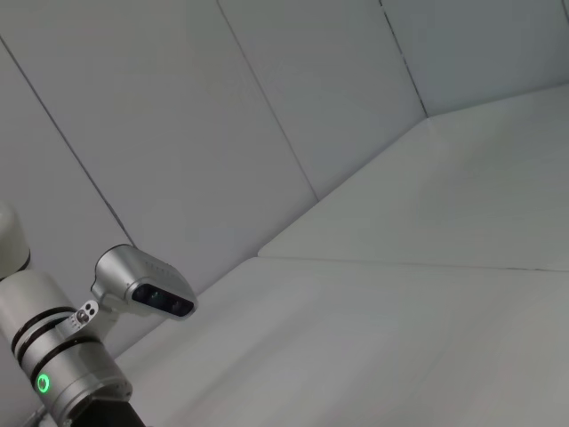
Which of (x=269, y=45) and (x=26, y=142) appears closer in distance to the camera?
(x=26, y=142)

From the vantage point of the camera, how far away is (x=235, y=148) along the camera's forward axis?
105.1 centimetres

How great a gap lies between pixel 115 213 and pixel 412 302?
55.8 centimetres

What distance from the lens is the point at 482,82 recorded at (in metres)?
1.134

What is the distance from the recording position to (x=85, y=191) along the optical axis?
91.0 cm

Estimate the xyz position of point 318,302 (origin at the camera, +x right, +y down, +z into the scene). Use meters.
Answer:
(0.039, 0.116, 0.729)

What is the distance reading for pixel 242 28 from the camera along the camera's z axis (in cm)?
104.4

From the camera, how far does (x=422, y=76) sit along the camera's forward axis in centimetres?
123.5

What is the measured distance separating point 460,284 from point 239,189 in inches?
21.95

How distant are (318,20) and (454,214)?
0.576m

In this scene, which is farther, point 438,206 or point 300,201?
point 300,201

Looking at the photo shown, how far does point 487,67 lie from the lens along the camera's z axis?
3.627 feet

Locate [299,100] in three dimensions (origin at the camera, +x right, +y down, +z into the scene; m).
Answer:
(0.019, -0.242, 1.122)

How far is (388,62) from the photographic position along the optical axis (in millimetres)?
1230

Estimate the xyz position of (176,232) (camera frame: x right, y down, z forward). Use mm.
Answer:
(-209, 30, 993)

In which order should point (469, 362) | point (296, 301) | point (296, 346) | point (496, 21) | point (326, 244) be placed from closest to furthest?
point (469, 362), point (296, 346), point (296, 301), point (326, 244), point (496, 21)

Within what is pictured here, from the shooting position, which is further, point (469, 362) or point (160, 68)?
point (160, 68)

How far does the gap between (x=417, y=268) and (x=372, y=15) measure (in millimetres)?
728

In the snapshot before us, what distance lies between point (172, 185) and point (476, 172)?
1.732 feet

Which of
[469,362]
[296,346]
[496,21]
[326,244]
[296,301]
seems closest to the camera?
[469,362]

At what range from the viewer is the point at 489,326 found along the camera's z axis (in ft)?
1.664

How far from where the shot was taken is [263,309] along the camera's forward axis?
31.50 inches

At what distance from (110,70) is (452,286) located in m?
0.666
